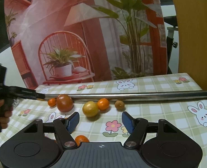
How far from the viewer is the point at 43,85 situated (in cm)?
78.8

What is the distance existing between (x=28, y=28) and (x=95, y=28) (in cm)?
53.0

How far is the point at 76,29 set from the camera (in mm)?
555

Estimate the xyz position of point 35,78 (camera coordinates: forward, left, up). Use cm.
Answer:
(76.4, 58.6, 5.1)

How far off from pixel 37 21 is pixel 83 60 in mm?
463

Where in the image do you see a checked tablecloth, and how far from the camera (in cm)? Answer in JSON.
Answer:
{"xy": [154, 117], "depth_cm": 23.9}

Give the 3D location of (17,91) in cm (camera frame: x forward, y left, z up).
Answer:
(21.9, 23.9, -1.6)

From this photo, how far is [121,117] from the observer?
0.27 meters

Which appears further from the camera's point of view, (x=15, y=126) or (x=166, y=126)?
(x=15, y=126)

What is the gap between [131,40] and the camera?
1.808 ft

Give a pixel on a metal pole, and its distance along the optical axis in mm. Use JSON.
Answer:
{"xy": [133, 96], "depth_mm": 302}

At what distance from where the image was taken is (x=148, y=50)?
55.5 centimetres

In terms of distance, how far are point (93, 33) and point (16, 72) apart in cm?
116.4

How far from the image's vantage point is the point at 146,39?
0.53 m

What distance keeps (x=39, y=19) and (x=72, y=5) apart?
265 millimetres

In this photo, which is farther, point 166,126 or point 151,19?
point 151,19

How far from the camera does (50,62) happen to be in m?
0.68

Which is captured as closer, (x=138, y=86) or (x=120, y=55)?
(x=138, y=86)

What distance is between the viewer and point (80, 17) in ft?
1.69

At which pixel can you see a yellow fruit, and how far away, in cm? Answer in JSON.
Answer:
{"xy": [90, 109], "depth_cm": 27.8}
